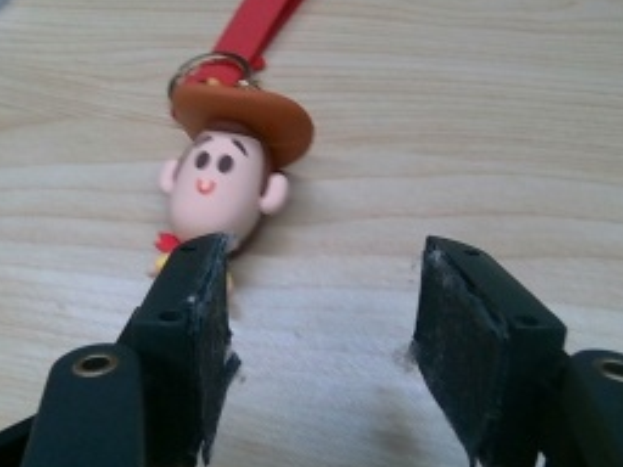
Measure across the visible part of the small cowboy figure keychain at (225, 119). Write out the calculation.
Actual size ≈ 3.9 cm
Edge pixels: (176, 117), (310, 123)
Size in pixels = √((310 - 176)² + (123 - 117)²) = 134 px
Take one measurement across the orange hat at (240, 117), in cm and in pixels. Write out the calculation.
Actual size ≈ 4.0 cm
Edge pixels: (172, 92), (309, 144)
Size in pixels = √((309 - 172)² + (144 - 92)²) = 147 px
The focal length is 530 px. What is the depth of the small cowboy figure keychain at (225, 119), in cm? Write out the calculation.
Distance = focal length × actual size / size in pixels = 530 × 3.9 / 134 = 15.4 cm
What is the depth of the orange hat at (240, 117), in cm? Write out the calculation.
Distance = focal length × actual size / size in pixels = 530 × 4.0 / 147 = 14.4 cm
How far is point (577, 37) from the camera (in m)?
0.198
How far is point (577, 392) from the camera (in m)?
0.066
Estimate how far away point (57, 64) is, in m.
0.204
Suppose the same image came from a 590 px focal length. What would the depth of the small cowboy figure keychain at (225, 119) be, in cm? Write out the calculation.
Distance = focal length × actual size / size in pixels = 590 × 3.9 / 134 = 17.2 cm
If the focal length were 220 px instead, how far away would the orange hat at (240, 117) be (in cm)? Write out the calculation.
Distance = focal length × actual size / size in pixels = 220 × 4.0 / 147 = 6.0 cm
